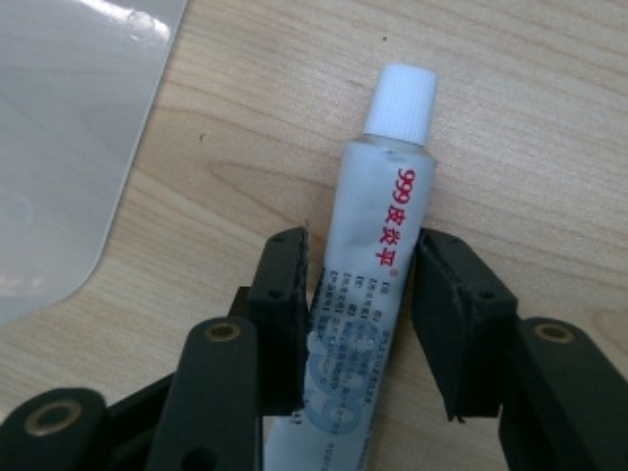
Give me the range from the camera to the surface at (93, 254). 5 inches
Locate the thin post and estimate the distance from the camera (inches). not in the image
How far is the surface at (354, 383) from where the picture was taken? 3 inches
